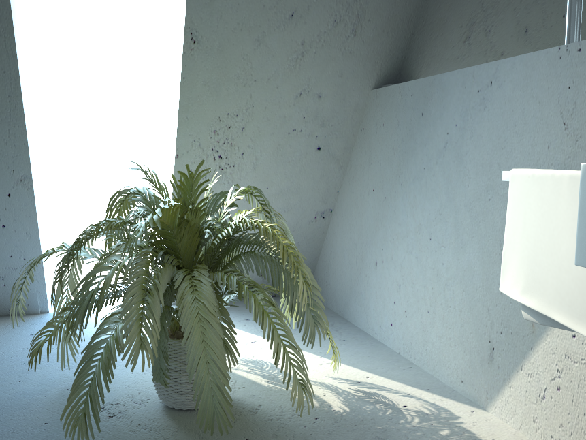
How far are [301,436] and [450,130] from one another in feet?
4.13

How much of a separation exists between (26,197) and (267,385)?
1497mm

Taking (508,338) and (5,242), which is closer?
(508,338)

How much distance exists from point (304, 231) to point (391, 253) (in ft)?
2.68

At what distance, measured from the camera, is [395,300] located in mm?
2807

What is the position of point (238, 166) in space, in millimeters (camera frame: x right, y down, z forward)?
(-280, -274, 3092)

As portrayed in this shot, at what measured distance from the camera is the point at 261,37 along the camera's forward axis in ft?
8.65

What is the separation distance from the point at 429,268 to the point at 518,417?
70cm

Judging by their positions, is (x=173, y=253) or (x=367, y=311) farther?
(x=367, y=311)

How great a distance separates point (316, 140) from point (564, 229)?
5.71 ft

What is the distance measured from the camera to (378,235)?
295cm

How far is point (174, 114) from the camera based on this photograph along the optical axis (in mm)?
2909

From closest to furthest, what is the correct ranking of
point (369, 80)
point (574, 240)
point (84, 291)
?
point (574, 240) < point (84, 291) < point (369, 80)

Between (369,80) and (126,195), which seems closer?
(126,195)

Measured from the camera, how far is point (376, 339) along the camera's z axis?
3.01m

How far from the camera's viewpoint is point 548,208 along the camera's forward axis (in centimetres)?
157

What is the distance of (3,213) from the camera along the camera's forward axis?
2916 millimetres

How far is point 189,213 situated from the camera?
2017mm

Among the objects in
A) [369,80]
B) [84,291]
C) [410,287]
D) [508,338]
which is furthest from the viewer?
[369,80]

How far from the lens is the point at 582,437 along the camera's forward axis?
1.75 metres

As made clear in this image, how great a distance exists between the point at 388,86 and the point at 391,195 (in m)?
0.51

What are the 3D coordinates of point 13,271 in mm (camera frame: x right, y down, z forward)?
(-1494, 275, 3187)

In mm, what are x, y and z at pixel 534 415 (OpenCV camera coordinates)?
(770, 624, 1940)
